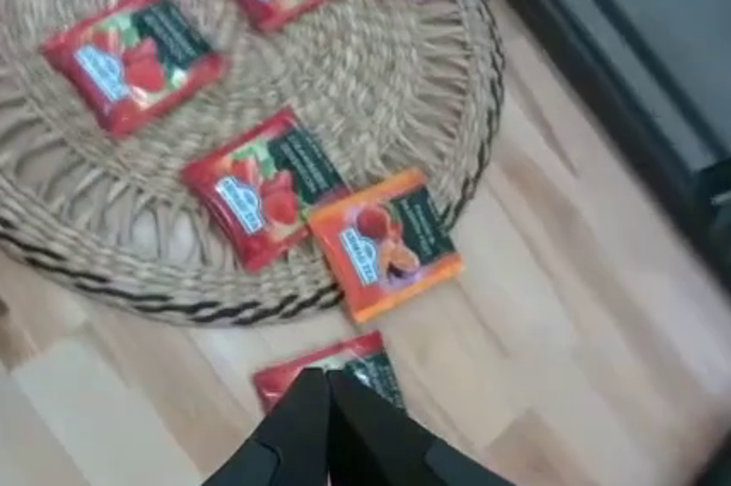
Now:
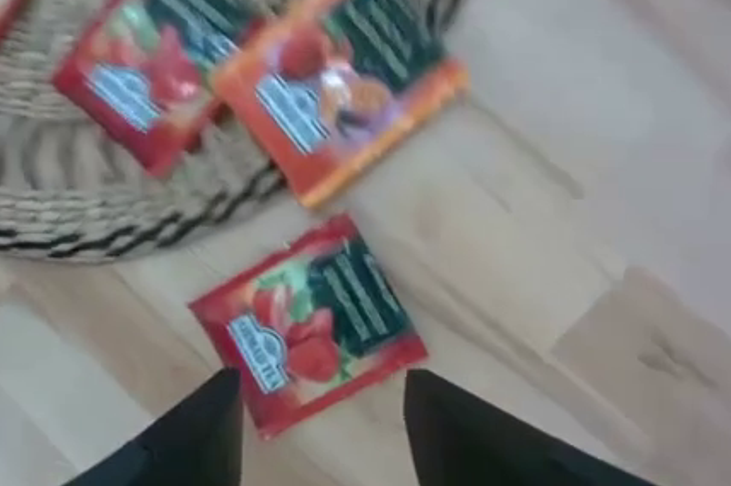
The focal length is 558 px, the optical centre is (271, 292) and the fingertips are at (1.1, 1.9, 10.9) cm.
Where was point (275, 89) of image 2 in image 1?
[352, 236]
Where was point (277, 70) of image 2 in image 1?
[355, 224]
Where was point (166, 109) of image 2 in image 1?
[270, 225]
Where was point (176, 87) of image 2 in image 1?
[282, 212]
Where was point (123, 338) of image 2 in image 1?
[185, 392]
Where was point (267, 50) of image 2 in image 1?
[349, 209]
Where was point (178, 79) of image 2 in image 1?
[284, 206]
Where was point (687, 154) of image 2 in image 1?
[559, 349]
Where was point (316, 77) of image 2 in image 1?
[379, 237]
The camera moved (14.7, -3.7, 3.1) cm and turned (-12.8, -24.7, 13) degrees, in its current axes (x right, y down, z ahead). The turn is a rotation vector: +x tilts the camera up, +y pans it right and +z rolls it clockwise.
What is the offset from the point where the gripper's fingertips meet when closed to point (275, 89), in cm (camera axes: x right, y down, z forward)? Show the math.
In image 1: (352, 236)
Lens distortion: small
With the camera's turn undone = (352, 236) rotated by (12.8, 24.7, -13) degrees = (609, 28)
Shift in x = 609 − 275 = 334 px
Pixels from centre = 609 − 271 = 338 px
Depth = (focal length × move right − pixels from centre × move ahead) ÷ shift = (558 × 14.7 − 338 × 3.1) ÷ 334 = (8202.6 − 1047.8) ÷ 334 = 7154.8 ÷ 334 = 21.4 cm
Right of the camera = (x − centre x) × depth ÷ focal length = (275 − 271) × 21.4 ÷ 558 = 0.2 cm
Down from the camera = (y − centre y) × depth ÷ focal length = (89 − 292) × 21.4 ÷ 558 = -7.8 cm
Offset = (right, down, depth) − fingertips = (0.2, -7.8, 21.4) − (1.1, 1.9, 10.9) = (-0.9, -9.7, 10.5) cm
Is that point where the fingertips would close? no
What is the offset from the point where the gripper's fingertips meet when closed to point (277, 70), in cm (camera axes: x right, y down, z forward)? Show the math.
In image 1: (355, 224)
Lens distortion: small
With the camera's turn undone = (355, 224) rotated by (12.8, 24.7, -13) degrees = (611, 11)
Shift in x = 611 − 277 = 334 px
Pixels from centre = 611 − 271 = 340 px
Depth = (focal length × move right − pixels from centre × move ahead) ÷ shift = (558 × 14.7 − 340 × 3.1) ÷ 334 = (8202.6 − 1054) ÷ 334 = 7148.6 ÷ 334 = 21.4 cm
Right of the camera = (x − centre x) × depth ÷ focal length = (277 − 271) × 21.4 ÷ 558 = 0.2 cm
Down from the camera = (y − centre y) × depth ÷ focal length = (70 − 292) × 21.4 ÷ 558 = -8.5 cm
Offset = (right, down, depth) − fingertips = (0.2, -8.5, 21.4) − (1.1, 1.9, 10.9) = (-0.9, -10.4, 10.5) cm
Is that point where the fingertips would close? no
